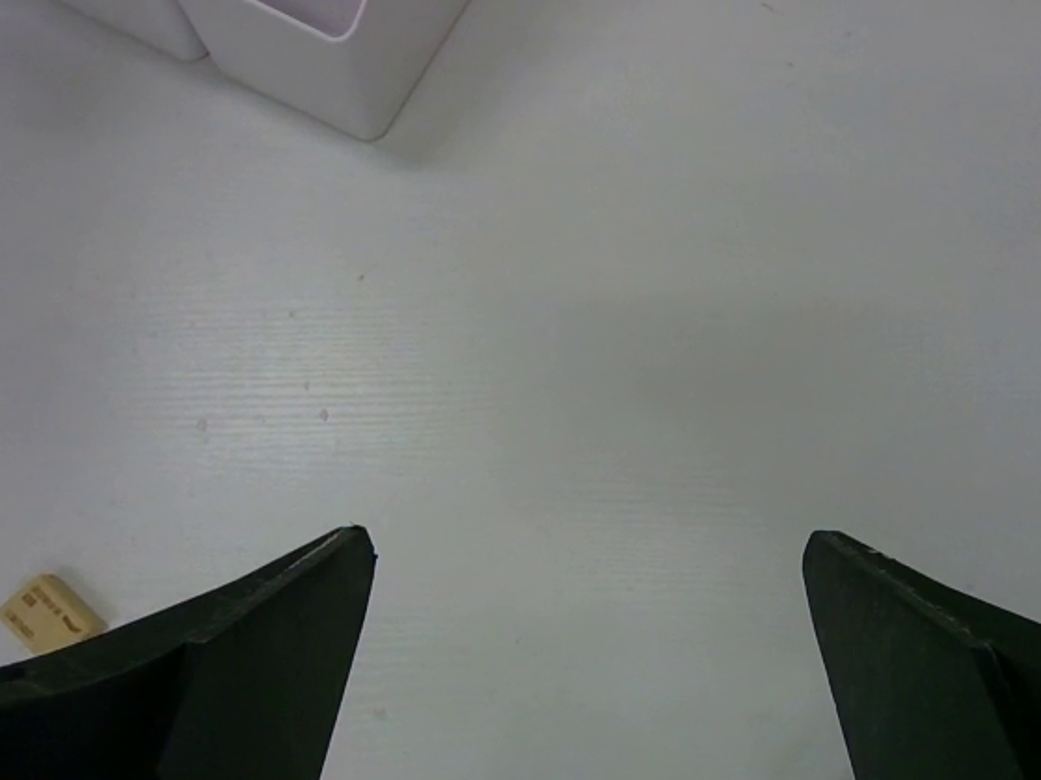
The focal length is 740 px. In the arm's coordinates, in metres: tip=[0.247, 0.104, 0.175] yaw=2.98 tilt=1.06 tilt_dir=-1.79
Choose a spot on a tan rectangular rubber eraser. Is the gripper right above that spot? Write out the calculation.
Tan rectangular rubber eraser: at (51, 618)
Going straight down, the gripper lands at: (548, 574)
Gap right in the picture ≈ -0.198 m
Gap up in the picture ≈ -0.020 m
Picture right, in the arm's axes = (cos(yaw), sin(yaw)) = (cos(2.98), sin(2.98)) = (-0.987, 0.161)
Picture up, in the arm's axes = (-sin(yaw), cos(yaw)) = (-0.161, -0.987)
Move = gap right × picture right + gap up × picture up = -0.198 × (-0.987, 0.161) + (-0.020) × (-0.161, -0.987) = (0.199, -0.012) m
Target = tip + move = (0.247, 0.104) + (0.199, -0.012) = (0.446, 0.092) m
Length of the move = √(0.199² + (-0.012)²) = 0.199 m
Lined up (within 0.02 m)? 0.199 ≥ 0.02, so no
